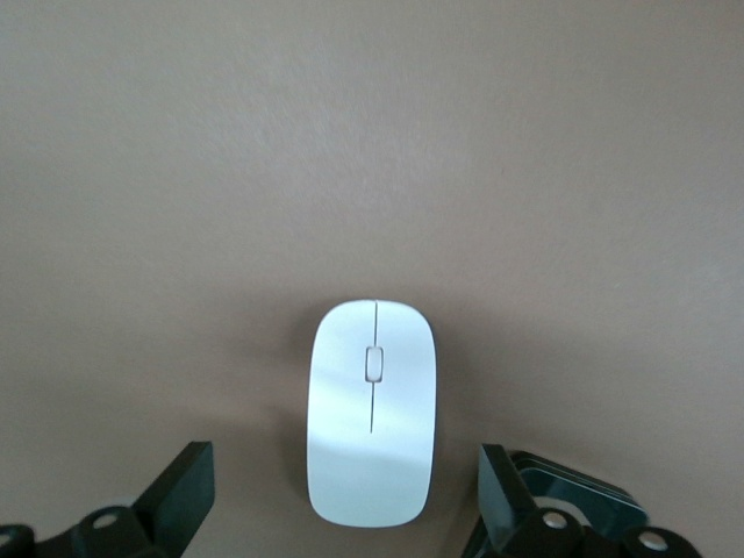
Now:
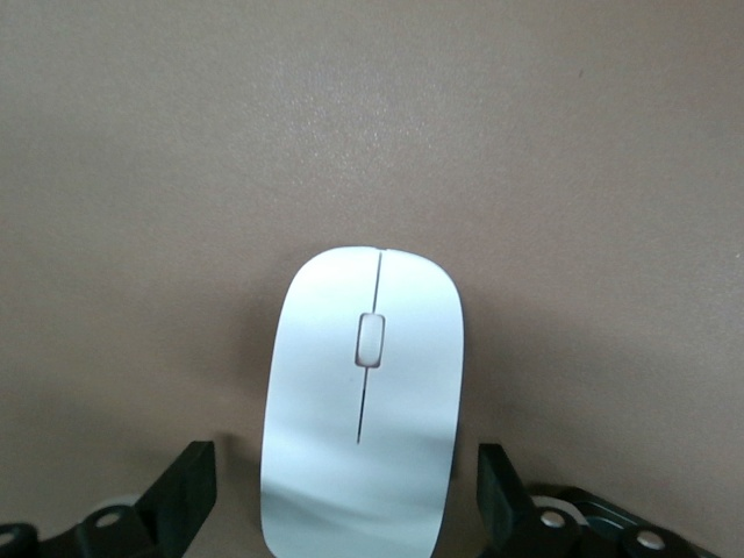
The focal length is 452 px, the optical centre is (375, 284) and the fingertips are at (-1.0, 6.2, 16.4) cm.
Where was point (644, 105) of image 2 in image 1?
[545, 190]
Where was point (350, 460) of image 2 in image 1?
[366, 444]
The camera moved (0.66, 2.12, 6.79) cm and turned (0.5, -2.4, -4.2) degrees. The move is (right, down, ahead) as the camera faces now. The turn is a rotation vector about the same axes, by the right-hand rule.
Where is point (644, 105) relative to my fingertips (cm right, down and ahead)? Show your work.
Same point in image 1: (545, 190)
Lens distortion: small
With the camera's turn undone = (545, 190) rotated by (-0.5, 2.4, 4.2) degrees = (573, 206)
Disparity in y = 206 - 105 = 101 px
Pixels from centre = 206 - 284 = -78 px
Depth = (focal length · move down - pixels from centre · move ahead) / disparity = (452 · 2.12 - (-78) · 6.79) / 101 = (958.24 - (-529.62)) / 101 = 1487.86 / 101 = 14.7 cm
Right of the camera = (x - centre x) · depth / focal length = (644 - 375) · 14.7 / 452 = 8.7 cm
Down from the camera = (y - centre y) · depth / focal length = (105 - 284) · 14.7 / 452 = -5.8 cm
From the fingertips = (right, down, depth) - fingertips = (8.7, -5.8, 14.7) - (-1.0, 6.2, 16.4) = (9.7, -12.0, -1.7) cm
Would the fingertips close on that exact spot? no
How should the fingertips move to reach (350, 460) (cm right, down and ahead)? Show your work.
Same point in image 1: (366, 444)
Lens distortion: small
With the camera's turn undone = (366, 444) rotated by (-0.5, 2.4, 4.2) degrees = (373, 448)
Disparity in x = 373 - 350 = 23 px
Pixels from centre = 373 - 375 = -2 px
Depth = (focal length · move right - pixels from centre · move ahead) / disparity = (452 · 0.66 - (-2) · 6.79) / 23 = (298.32 - (-13.58)) / 23 = 311.9 / 23 = 13.6 cm
Right of the camera = (x - centre x) · depth / focal length = (350 - 375) · 13.6 / 452 = -0.8 cm
Down from the camera = (y - centre y) · depth / focal length = (460 - 284) · 13.6 / 452 = 5.3 cm
From the fingertips = (right, down, depth) - fingertips = (-0.8, 5.3, 13.6) - (-1.0, 6.2, 16.4) = (0.2, -0.9, -2.8) cm
Would the fingertips close on that exact spot? maybe
